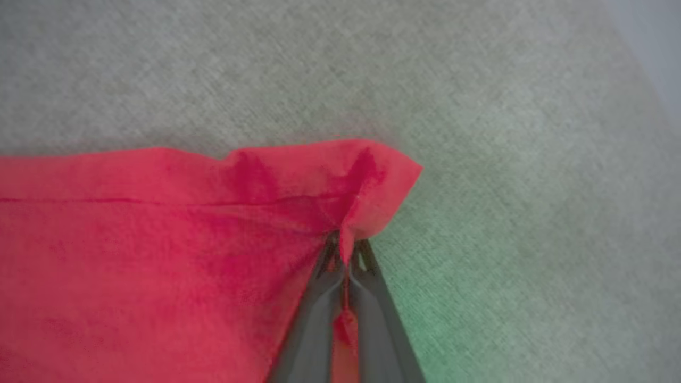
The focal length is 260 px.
Measured from the camera, the spot at pixel column 565, row 140 is 4.3 inches away.
Looking through the camera, the spot at pixel column 383, row 85 is about 3.8 inches away.
The distance from the camera to the spot at pixel column 518, row 143 comes out to 4.2 inches.
From the viewpoint of this photo, the spot at pixel column 471, row 225 is 4.2 inches away.
